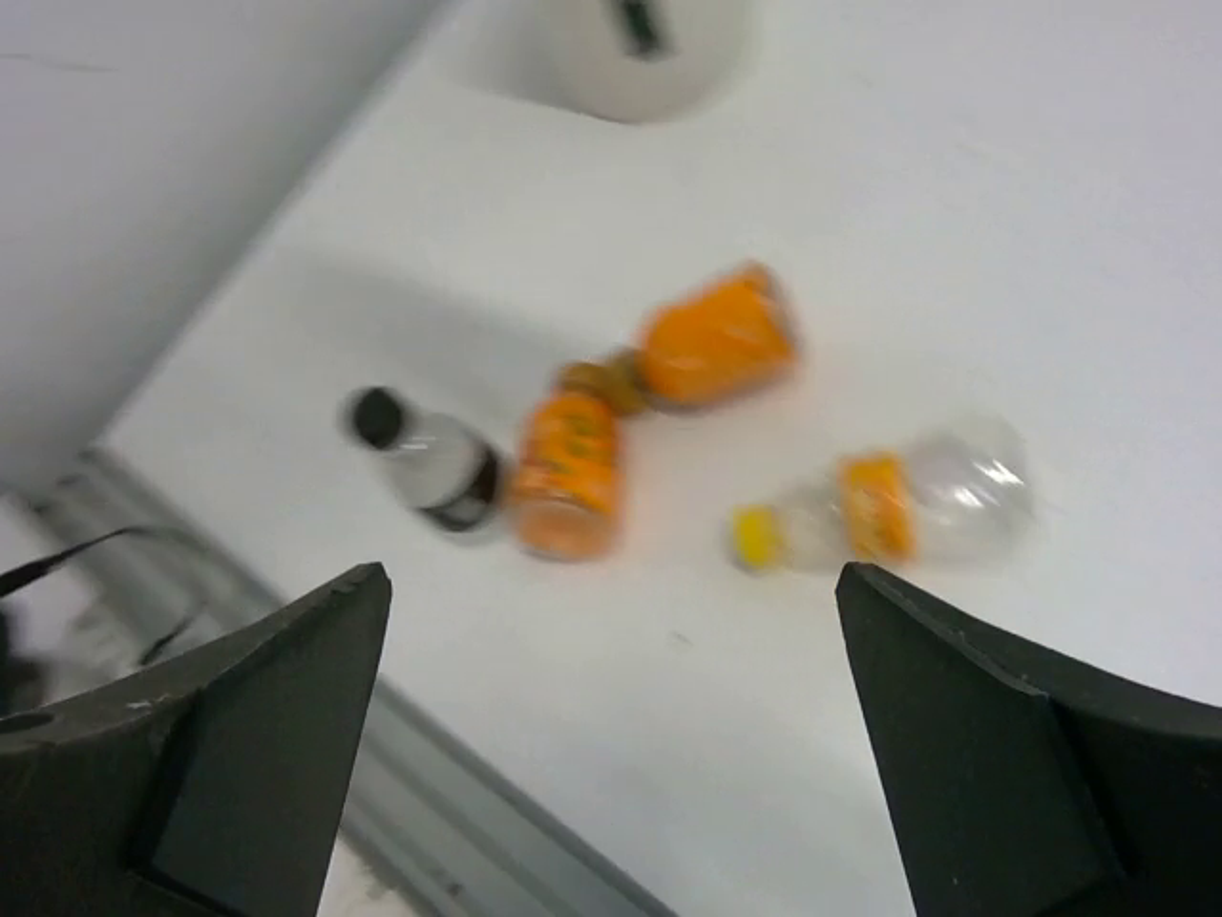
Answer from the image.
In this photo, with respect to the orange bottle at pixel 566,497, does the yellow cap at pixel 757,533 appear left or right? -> right
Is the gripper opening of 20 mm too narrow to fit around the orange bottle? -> yes
